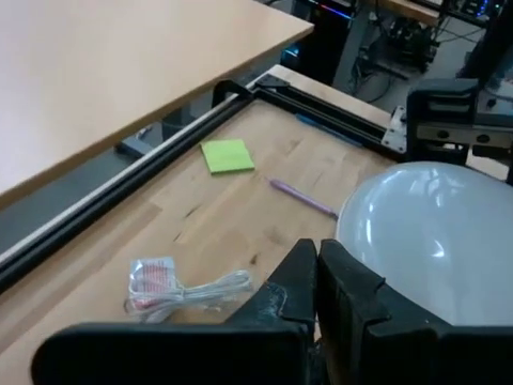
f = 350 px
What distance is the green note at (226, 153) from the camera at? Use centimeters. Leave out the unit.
59.2
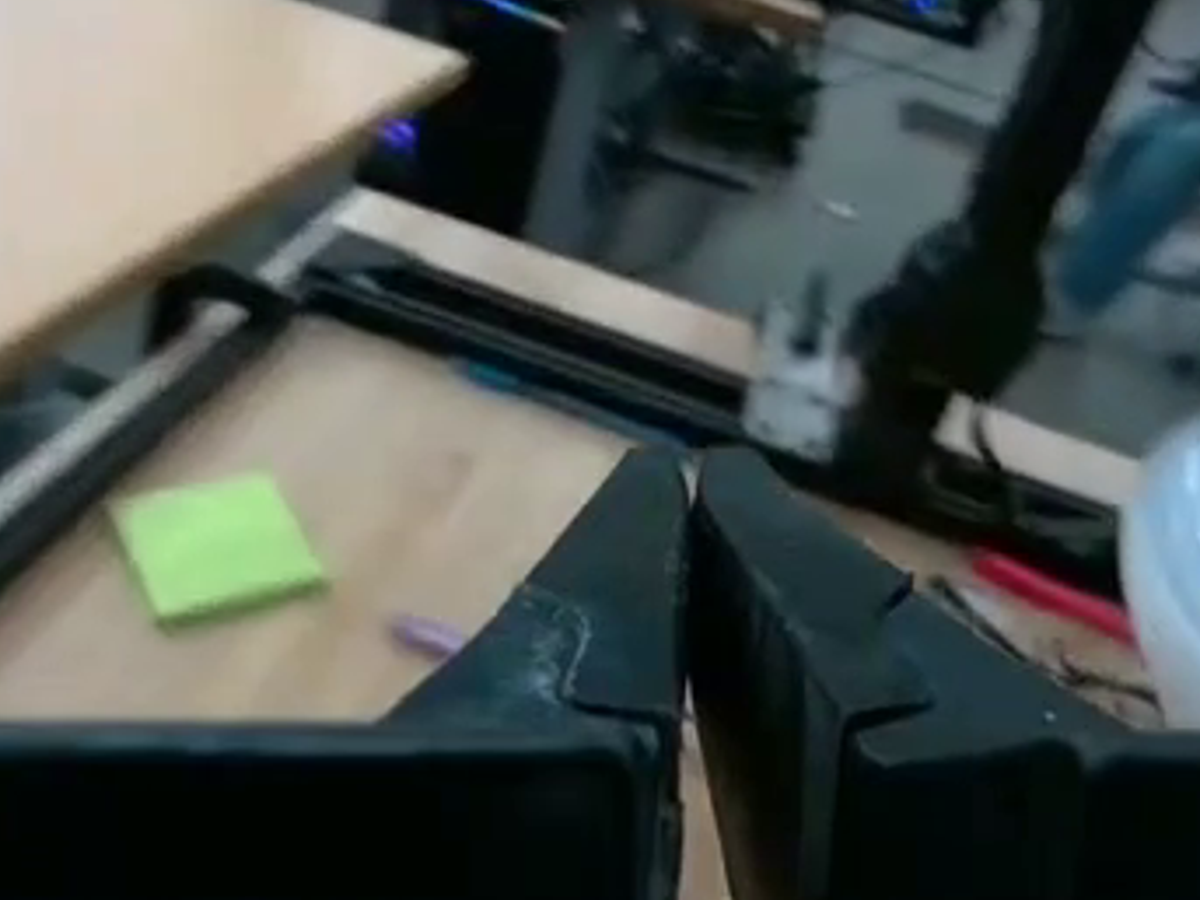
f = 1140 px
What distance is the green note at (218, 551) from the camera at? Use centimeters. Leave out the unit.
51.2
